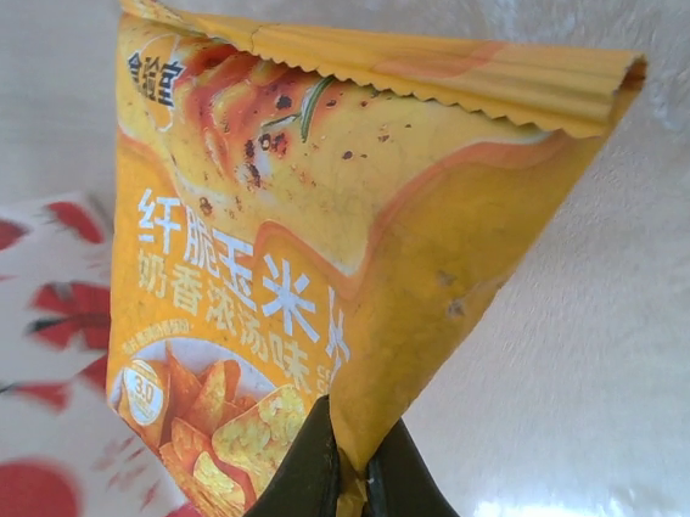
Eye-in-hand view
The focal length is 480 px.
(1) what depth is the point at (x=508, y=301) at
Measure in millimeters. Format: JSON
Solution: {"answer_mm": 156}
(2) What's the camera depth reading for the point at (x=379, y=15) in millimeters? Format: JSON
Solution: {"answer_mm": 167}
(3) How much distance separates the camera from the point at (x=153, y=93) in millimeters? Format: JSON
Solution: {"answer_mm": 110}
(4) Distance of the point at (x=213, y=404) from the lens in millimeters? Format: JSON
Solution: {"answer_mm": 124}
